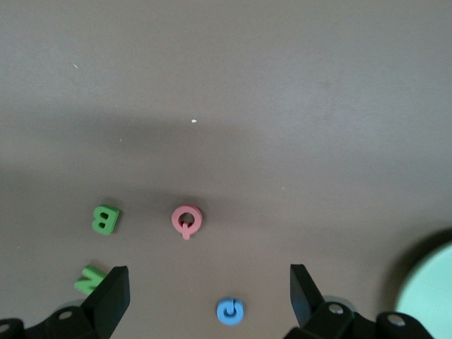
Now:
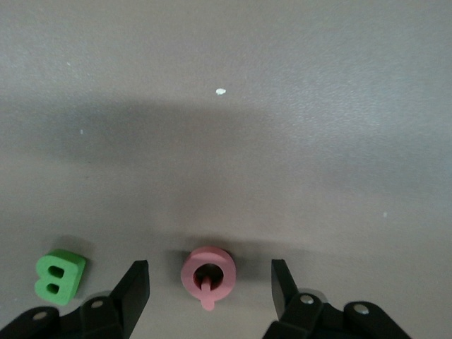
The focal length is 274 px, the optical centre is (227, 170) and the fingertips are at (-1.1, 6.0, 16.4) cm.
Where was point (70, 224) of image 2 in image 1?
[112, 190]
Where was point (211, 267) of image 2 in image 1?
[188, 214]
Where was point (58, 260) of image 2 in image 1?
[105, 209]
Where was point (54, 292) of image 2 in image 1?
[102, 227]
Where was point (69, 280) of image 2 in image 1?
[111, 220]
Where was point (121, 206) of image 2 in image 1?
[140, 181]
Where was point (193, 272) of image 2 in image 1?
[178, 217]
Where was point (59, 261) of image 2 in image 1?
[106, 210]
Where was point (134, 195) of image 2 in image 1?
[147, 175]
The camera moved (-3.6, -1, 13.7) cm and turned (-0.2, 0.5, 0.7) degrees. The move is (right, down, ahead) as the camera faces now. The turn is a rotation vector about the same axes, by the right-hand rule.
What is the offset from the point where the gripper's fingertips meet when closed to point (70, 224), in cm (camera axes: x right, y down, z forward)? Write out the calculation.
Match in image 1: (112, 190)
Lens distortion: small
With the camera's turn undone = (112, 190) rotated by (0.2, -0.5, -0.7) degrees = (109, 191)
Disparity in x = 109 − 70 = 39 px
Pixels from centre = 109 − 227 = -118 px
Depth = (focal length × move right − pixels from centre × move ahead) ÷ disparity = (274 × (-3.6) − (-118) × 13.7) ÷ 39 = (-986.4 − (-1616.6)) ÷ 39 = 630.2 ÷ 39 = 16.2 cm
Right of the camera ≈ -9.4 cm
Down from the camera ≈ 3.3 cm
From the fingertips = (right, down, depth) − fingertips = (-9.4, 3.3, 16.2) − (-1.1, 6.0, 16.4) = (-8.3, -2.7, -0.2) cm
If I closed now, would that point be between the fingertips? no
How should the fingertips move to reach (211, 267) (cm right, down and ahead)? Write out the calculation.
Match in image 1: (188, 214)
Lens distortion: small
With the camera's turn undone = (188, 214) rotated by (0.2, -0.5, -0.7) degrees = (186, 214)
Disparity in y = 214 − 267 = -53 px
Pixels from centre = 214 − 170 = 44 px
Depth = (focal length × move down − pixels from centre × move ahead) ÷ disparity = (274 × (-1) − 44 × 13.7) ÷ (-53) = (-274 − 602.8) ÷ (-53) = -876.8 ÷ (-53) = 16.5 cm
Right of the camera = (x − centre x) × depth ÷ focal length = (211 − 227) × 16.5 ÷ 274 = -1.0 cm
Down from the camera = (y − centre y) × depth ÷ focal length = (267 − 170) × 16.5 ÷ 274 = 5.8 cm
From the fingertips = (right, down, depth) − fingertips = (-1.0, 5.8, 16.5) − (-1.1, 6.0, 16.4) = (0.1, -0.2, 0.1) cm
If I closed now, would that point be between the fingertips? yes
